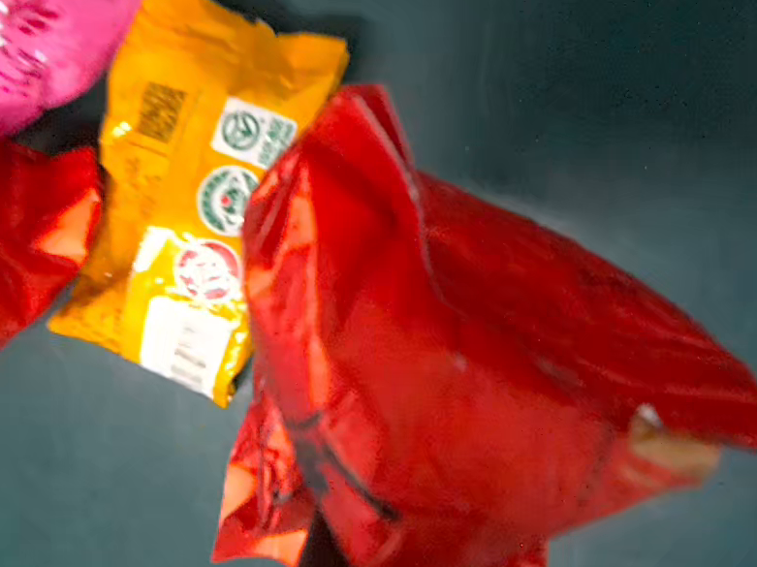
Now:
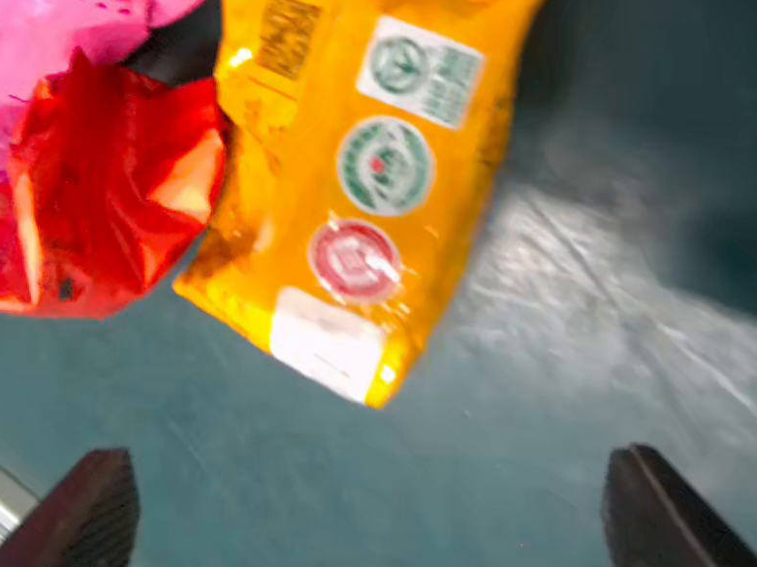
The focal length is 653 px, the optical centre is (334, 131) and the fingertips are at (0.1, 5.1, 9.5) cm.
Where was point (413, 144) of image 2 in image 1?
[250, 184]
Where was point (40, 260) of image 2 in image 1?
out of view
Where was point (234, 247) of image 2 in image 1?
[103, 285]
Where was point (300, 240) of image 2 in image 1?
[169, 259]
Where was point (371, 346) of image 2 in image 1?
[221, 334]
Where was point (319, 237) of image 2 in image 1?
[183, 256]
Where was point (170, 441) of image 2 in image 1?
[28, 490]
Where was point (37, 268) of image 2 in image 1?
out of view
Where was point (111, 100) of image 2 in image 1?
[3, 166]
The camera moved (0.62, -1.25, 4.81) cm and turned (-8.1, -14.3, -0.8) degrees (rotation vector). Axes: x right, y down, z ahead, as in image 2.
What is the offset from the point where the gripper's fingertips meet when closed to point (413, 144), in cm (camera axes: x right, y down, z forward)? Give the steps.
In image 1: (250, 184)
Lens distortion: small, but non-square pixels can throw off triangulation
Depth ~ 10.5 cm
Right of the camera = (x - centre x) * depth / focal length = (413 - 334) * 10.5 / 653 = 1.3 cm
Down from the camera = (y - centre y) * depth / focal length = (144 - 131) * 10.5 / 653 = 0.2 cm
From the fingertips = (right, down, depth) - fingertips = (1.3, 0.2, 10.5) - (0.1, 5.1, 9.5) = (1.2, -4.9, 1.0) cm
Between the fingers? no
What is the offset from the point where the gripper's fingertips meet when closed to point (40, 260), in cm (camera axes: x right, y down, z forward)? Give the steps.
In image 1: out of view, so can't triangulate
Depth ~ 12.9 cm
Right of the camera = (x - centre x) * depth / focal length = (40 - 334) * 12.9 / 653 = -5.8 cm
Down from the camera = (y - centre y) * depth / focal length = (260 - 131) * 12.9 / 653 = 2.5 cm
From the fingertips = (right, down, depth) - fingertips = (-5.8, 2.5, 12.9) - (0.1, 5.1, 9.5) = (-5.9, -2.6, 3.4) cm
Between the fingers? no
